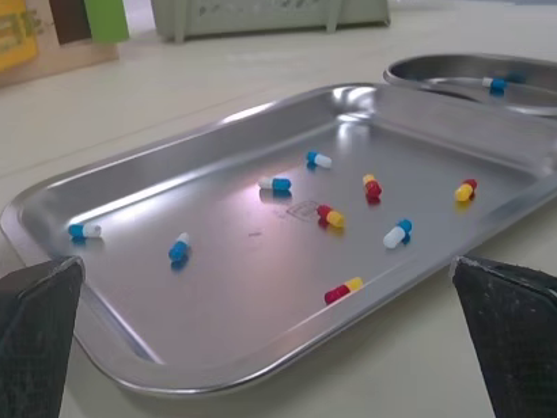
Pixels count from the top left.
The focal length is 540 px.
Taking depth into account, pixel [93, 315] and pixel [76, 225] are 0.115 m apart.
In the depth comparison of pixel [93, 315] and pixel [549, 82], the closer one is pixel [93, 315].
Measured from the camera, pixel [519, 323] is 0.085 m away.
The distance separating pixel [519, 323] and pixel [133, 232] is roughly 0.239 m.
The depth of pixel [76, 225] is 0.292 m.
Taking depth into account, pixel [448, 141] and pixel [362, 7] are 0.395 m apart.
